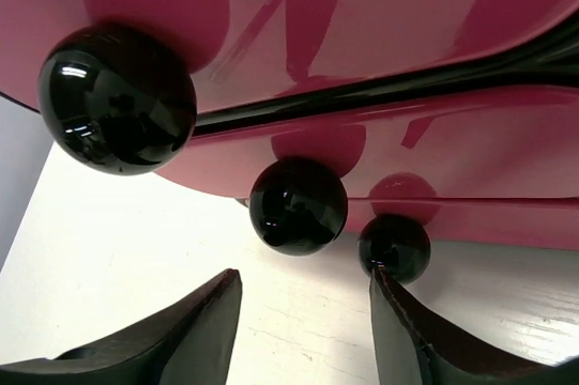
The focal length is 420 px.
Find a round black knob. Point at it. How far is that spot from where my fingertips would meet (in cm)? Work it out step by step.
Where the fingertips would meet: pixel (304, 280), depth ≈ 14.9 cm
Round black knob: pixel (116, 93), depth ≈ 7.9 cm
Forward = object depth − fingertip depth = 7.9 − 14.9 = -7.0 cm
Right of the fingertips ≈ -3.3 cm
Down from the fingertips ≈ -4.3 cm
Total distance = √(forward² + right² + down²) = √((-7.0)² + (-3.3)² + (-4.3)²) = 8.9 cm
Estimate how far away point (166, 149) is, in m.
0.089
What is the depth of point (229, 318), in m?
0.132
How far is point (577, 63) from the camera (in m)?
0.065
